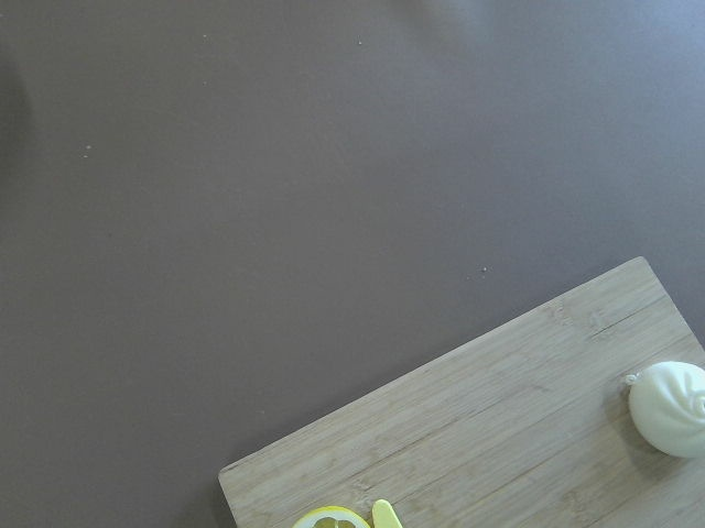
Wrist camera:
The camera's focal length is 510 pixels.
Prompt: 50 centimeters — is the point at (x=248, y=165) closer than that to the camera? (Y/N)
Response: Y

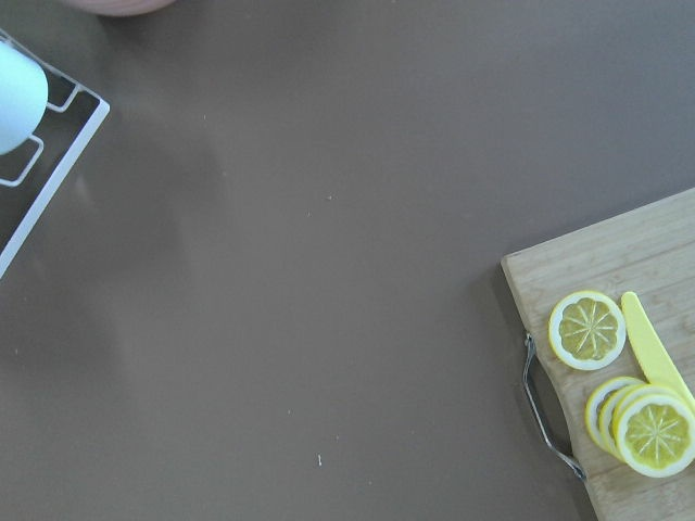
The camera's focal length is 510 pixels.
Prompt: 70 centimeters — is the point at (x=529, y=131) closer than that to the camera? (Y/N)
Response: Y

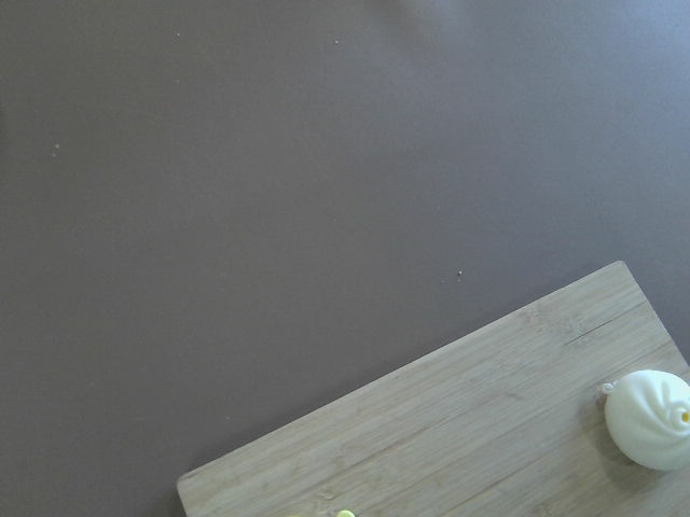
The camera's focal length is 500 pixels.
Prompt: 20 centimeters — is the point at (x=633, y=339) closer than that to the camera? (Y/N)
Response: N

